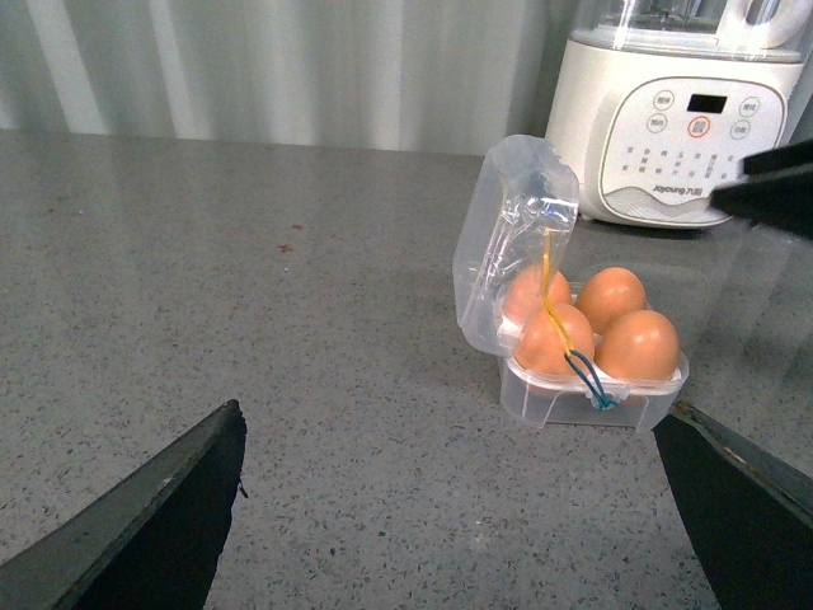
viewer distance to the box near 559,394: 0.26 meters
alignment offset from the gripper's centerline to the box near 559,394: right 0.07 meters; down 0.10 meters
